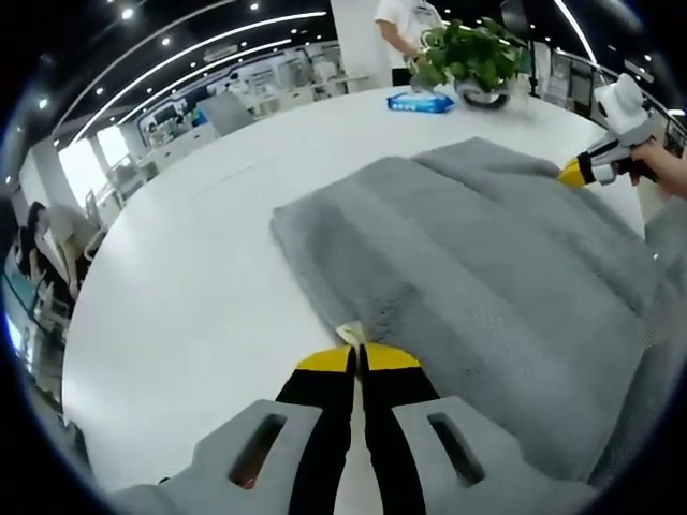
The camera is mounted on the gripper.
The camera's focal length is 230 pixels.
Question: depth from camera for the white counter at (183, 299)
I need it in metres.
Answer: ~0.172 m

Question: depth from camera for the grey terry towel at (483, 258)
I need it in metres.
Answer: ~0.139 m

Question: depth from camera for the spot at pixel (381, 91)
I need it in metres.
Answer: ~0.848 m

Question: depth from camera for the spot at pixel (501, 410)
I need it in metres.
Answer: ~0.076 m

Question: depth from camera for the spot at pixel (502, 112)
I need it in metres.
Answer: ~0.492 m

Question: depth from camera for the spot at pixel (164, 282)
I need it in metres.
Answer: ~0.193 m

